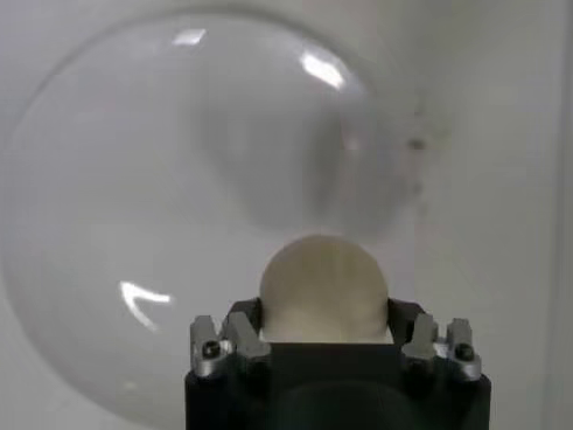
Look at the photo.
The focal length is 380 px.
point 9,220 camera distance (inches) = 11.1
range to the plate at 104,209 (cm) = 29.7
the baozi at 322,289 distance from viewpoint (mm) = 208
